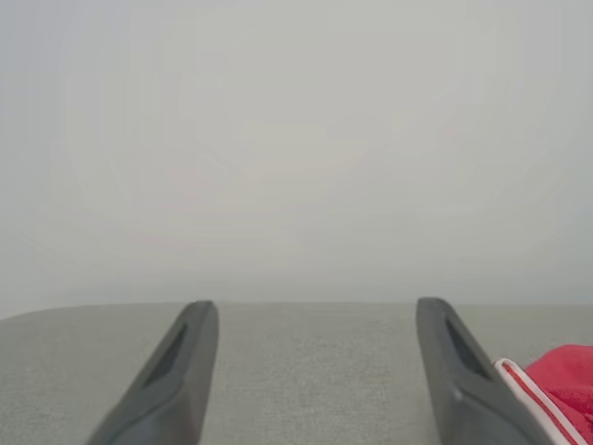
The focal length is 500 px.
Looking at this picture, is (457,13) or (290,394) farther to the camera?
(457,13)

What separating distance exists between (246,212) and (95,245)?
0.187 metres

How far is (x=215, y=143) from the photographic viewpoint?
1.866ft

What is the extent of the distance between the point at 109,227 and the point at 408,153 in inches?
14.38

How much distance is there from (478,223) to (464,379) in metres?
0.595

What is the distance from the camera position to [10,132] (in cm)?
54.9

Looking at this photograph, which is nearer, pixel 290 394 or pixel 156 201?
pixel 290 394

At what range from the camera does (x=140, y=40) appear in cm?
51.1

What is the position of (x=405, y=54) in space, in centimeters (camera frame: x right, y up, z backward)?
(11.7, 18.1, -53.7)

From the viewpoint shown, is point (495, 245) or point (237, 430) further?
point (495, 245)

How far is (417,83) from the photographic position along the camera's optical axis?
0.552 meters

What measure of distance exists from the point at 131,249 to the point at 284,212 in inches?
7.58

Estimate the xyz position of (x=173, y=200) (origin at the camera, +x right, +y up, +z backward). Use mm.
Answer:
(-145, 25, -597)

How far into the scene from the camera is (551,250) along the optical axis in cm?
66.3

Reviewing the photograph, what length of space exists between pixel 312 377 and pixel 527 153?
1.288 ft

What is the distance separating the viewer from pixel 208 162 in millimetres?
578

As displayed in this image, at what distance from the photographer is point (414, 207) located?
2.037 ft

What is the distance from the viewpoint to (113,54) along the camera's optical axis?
516mm

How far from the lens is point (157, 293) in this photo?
65.2 centimetres

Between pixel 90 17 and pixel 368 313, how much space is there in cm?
39.8

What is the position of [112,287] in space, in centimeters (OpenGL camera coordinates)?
(-23.3, -8.3, -64.7)
